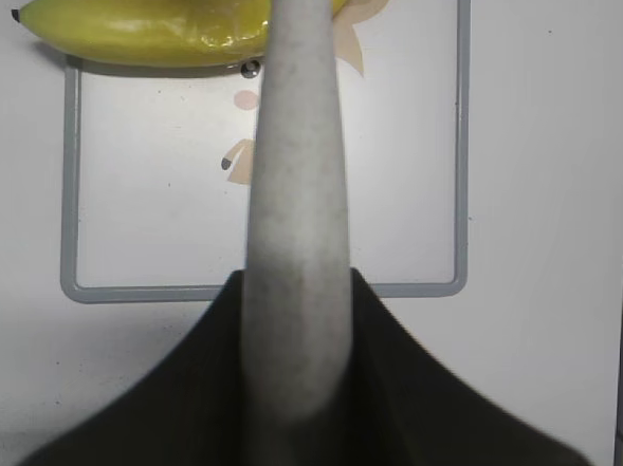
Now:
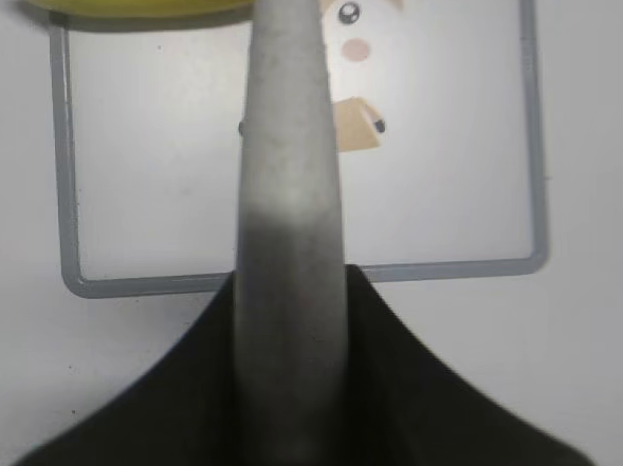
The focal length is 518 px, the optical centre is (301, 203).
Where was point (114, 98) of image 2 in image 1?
[118, 132]
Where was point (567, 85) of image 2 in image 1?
[490, 143]
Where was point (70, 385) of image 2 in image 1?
[60, 381]
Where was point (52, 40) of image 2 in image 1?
[67, 79]
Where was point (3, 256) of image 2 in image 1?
[7, 263]
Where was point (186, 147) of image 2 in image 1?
[178, 176]
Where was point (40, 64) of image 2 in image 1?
[54, 99]
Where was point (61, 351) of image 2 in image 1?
[54, 350]
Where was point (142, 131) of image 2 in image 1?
[140, 161]
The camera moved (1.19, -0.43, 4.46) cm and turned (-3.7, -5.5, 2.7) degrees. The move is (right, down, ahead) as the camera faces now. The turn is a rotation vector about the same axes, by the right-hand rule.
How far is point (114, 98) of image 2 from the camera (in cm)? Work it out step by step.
In image 1: (118, 132)
Lens distortion: small
With the camera's turn undone = (118, 132) rotated by (3.7, 5.5, -2.7) degrees = (167, 108)
Disparity in x = 167 − 114 = 53 px
Pixels from centre = 167 − 301 = -134 px
Depth = (focal length × move right − pixels from centre × move ahead) ÷ disparity = (518 × 1.19 − (-134) × 4.46) ÷ 53 = (616.42 − (-597.64)) ÷ 53 = 1214.06 ÷ 53 = 22.9 cm
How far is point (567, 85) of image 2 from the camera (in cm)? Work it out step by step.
In image 1: (490, 143)
Lens distortion: small
With the camera's turn undone = (490, 143) rotated by (3.7, 5.5, -2.7) degrees = (547, 95)
Disparity in x = 547 − 567 = -20 px
Pixels from centre = 547 − 301 = 246 px
Depth = (focal length × move right − pixels from centre × move ahead) ÷ disparity = (518 × 1.19 − 246 × 4.46) ÷ (-20) = (616.42 − 1097.16) ÷ (-20) = -480.74 ÷ (-20) = 24.0 cm
